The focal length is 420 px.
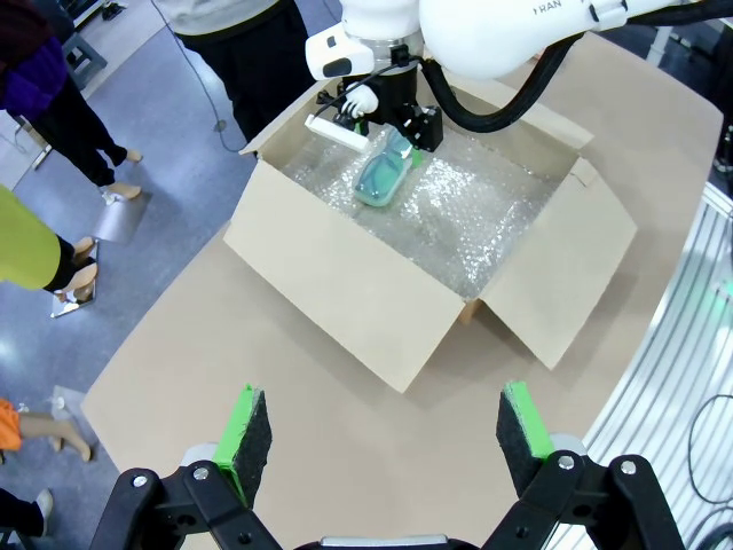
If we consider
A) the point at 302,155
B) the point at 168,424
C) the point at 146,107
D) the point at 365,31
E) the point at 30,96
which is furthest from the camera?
the point at 146,107

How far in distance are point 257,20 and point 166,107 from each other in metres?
1.766

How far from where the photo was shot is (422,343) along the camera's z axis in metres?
0.442

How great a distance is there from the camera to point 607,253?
0.460 m

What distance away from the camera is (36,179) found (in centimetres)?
225.1

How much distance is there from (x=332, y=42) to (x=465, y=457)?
19.54 inches

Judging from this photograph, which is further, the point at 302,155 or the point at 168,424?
the point at 302,155

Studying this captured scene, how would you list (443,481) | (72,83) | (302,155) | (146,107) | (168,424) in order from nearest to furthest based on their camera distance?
(443,481) → (168,424) → (302,155) → (72,83) → (146,107)

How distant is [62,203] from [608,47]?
9.121 ft

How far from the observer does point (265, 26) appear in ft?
2.718

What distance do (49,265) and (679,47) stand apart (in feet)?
11.932

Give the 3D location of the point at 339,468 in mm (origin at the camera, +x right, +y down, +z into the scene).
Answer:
(-33, 227, 473)

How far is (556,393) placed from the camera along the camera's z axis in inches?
18.31

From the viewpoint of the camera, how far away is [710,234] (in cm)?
63.5

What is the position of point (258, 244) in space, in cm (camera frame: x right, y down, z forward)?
(-14.4, -4.9, 54.0)

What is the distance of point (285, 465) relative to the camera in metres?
0.483

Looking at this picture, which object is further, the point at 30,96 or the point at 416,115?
the point at 30,96

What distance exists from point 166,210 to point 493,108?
178.1 cm

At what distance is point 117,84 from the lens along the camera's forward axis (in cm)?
245.4

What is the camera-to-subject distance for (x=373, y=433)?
0.483m

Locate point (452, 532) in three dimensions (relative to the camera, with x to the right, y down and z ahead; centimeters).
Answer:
(10.3, 29.7, 42.4)

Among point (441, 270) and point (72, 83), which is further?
point (72, 83)

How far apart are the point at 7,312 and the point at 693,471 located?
3.069 m
